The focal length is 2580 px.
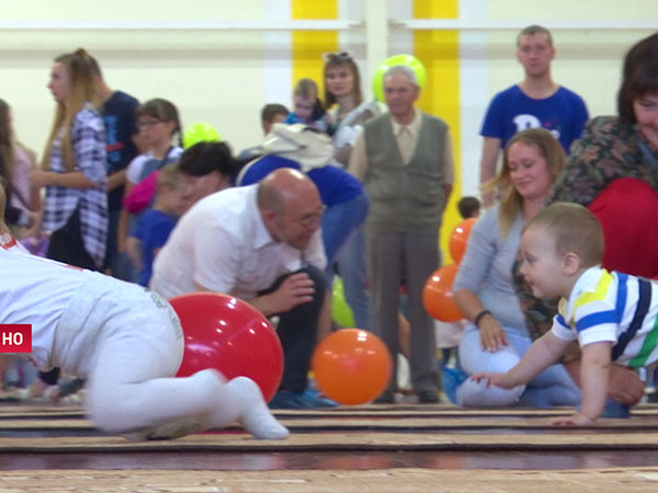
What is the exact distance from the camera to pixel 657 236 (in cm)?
621

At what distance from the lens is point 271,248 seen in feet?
26.8

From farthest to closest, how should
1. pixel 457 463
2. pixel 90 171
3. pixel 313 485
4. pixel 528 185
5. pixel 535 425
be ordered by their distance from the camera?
pixel 90 171
pixel 528 185
pixel 535 425
pixel 457 463
pixel 313 485

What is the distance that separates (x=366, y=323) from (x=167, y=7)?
8.78 meters

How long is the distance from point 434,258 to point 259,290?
2745 mm

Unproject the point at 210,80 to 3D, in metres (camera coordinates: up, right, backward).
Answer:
(1.25, -0.89, -19.33)

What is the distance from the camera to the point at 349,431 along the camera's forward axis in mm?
5254

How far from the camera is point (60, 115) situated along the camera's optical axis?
11.0 m

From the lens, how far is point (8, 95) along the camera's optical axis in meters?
19.1

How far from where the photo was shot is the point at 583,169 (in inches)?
252

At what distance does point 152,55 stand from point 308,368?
10.7 m

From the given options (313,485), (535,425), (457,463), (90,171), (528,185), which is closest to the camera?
(313,485)

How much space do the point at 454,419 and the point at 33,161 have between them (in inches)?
253

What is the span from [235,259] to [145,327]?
11.1 feet

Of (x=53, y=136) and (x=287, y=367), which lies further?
(x=53, y=136)

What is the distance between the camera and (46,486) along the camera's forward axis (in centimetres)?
310

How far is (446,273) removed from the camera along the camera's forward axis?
10313mm

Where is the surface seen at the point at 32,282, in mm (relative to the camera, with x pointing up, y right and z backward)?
(-63, -525, -4562)

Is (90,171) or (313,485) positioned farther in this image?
(90,171)

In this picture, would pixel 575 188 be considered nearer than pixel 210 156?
Yes

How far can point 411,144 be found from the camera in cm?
1129

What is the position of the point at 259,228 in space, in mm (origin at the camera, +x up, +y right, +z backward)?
(56, -216, -8007)

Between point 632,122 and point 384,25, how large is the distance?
12706mm
